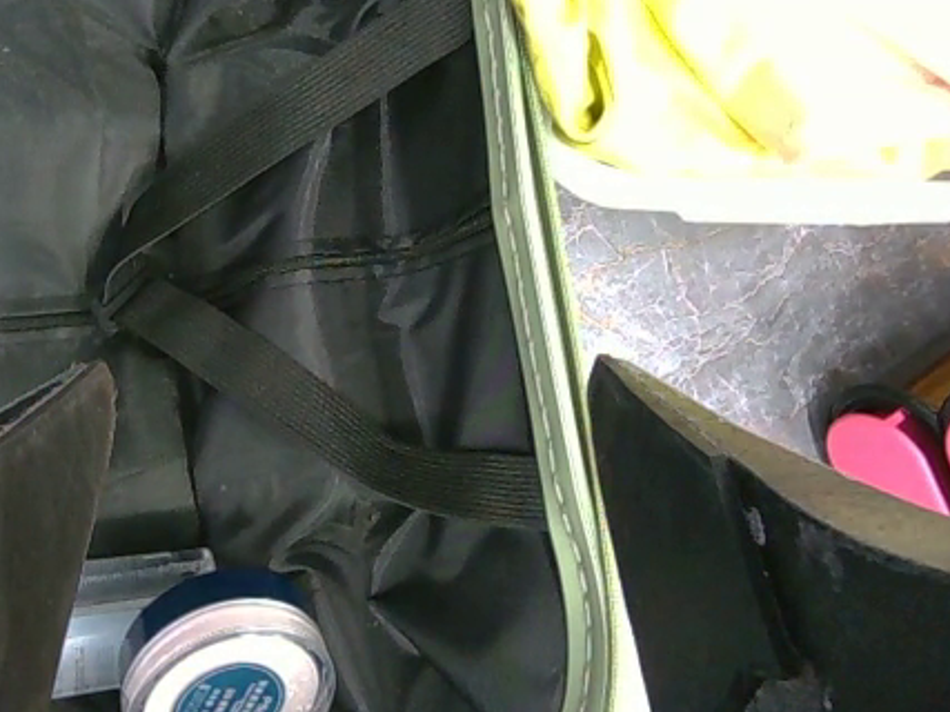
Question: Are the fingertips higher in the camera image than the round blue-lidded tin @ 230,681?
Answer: yes

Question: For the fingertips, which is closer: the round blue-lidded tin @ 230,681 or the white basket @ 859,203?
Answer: round blue-lidded tin

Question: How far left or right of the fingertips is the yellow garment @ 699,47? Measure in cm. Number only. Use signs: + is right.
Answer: +11.0

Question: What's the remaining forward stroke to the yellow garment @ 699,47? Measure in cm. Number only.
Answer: 15.0

